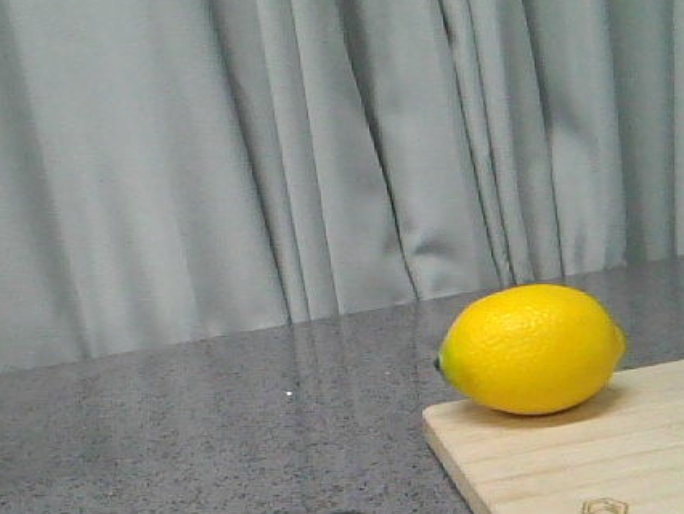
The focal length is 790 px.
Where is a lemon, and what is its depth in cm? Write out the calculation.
Pixel: (530, 349)
Edge pixels: (442, 349), (623, 349)
Size in pixels = 623 - 442 = 181 px
Real size ~ 8.8 cm
Depth = focal length * real size / size in pixels = 790 * 8.8 / 181 = 38.4 cm
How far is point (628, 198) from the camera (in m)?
0.760
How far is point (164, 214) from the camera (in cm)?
71.0
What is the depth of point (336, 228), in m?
0.723
